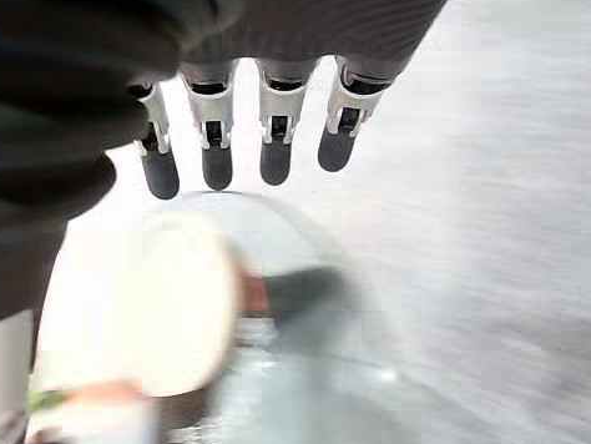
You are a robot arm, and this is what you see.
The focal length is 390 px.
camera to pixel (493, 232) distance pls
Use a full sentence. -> The range from the camera to pixel (493, 232) is 63.8 cm.
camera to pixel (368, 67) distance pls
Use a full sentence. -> The range from the camera to pixel (368, 67) is 11.6 cm.
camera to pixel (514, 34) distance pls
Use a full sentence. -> The range from the camera to pixel (514, 34) is 68.7 cm.
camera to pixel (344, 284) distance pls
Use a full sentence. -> The range from the camera to pixel (344, 284) is 76.8 cm.
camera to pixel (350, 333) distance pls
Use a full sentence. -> The range from the camera to pixel (350, 333) is 73.6 cm.
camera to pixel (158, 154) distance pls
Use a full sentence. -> The range from the camera to pixel (158, 154) is 13.9 cm.
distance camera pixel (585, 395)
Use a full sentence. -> The estimated depth of pixel (585, 395) from the camera is 51.9 cm.
